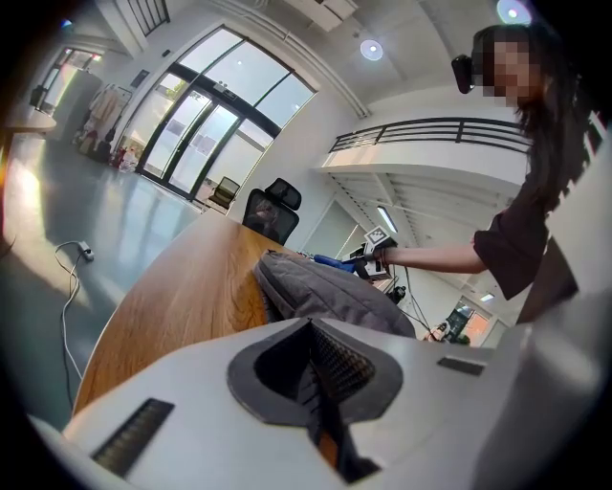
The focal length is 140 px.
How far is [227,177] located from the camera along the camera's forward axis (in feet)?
9.740

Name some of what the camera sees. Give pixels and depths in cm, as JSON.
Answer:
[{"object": "backpack", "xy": [324, 292], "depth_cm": 22.4}]

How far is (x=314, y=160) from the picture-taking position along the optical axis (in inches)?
141.55

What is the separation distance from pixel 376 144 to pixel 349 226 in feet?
10.073

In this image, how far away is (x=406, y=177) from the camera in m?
2.090

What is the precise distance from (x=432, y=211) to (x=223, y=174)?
477.3 centimetres

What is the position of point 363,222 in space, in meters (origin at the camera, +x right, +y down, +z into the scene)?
(2.039, -0.873, 5.088)

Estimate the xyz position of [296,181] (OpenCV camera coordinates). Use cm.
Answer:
(-30.5, -171.8, 362.3)

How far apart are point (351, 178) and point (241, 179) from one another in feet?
9.165

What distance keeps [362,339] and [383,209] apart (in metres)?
3.567

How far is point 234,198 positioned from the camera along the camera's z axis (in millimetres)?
3161

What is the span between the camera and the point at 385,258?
0.417m

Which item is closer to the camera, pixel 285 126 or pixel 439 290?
pixel 285 126

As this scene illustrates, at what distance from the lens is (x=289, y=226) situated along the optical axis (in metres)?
1.354

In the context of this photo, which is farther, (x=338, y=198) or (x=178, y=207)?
(x=338, y=198)

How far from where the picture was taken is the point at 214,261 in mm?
315

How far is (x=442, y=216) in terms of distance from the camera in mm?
2203

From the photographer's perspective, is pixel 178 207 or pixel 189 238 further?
pixel 178 207
